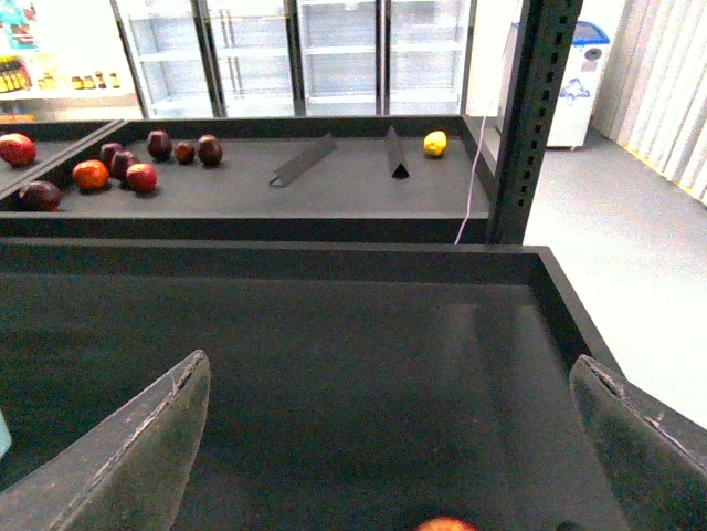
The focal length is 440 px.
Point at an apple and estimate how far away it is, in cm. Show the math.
Position in the image: (18, 149)
Edge pixels: (18, 134), (18, 166)
Apparent span = 166 − 134 = 32 px
True span ≈ 10.1 cm
Distance from the camera = focal length × true span / apparent span = 440 × 10.1 / 32 = 138.9 cm
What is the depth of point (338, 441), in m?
0.547
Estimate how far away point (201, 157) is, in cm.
133.7
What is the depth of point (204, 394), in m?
0.097
